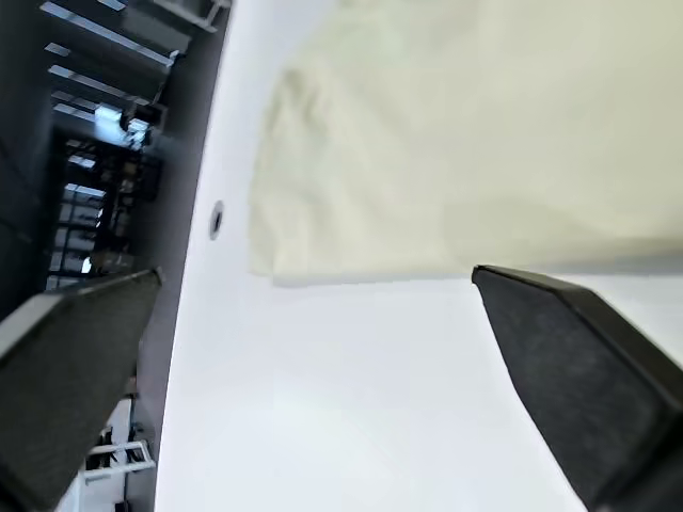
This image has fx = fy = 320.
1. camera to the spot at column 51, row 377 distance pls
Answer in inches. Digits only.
2.4
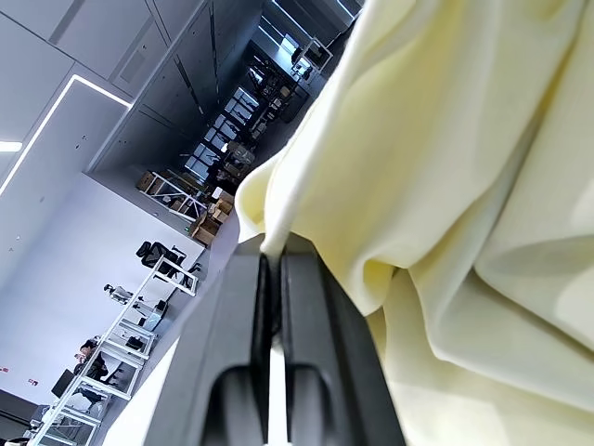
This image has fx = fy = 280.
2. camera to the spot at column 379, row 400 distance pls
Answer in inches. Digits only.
2.2
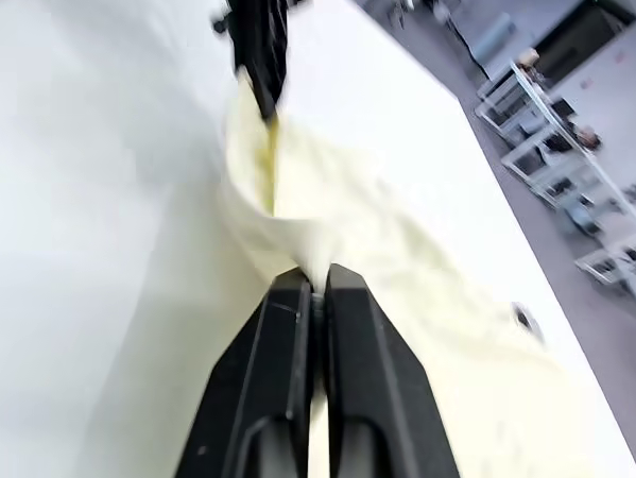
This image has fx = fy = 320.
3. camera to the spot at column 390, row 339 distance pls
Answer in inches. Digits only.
2.6
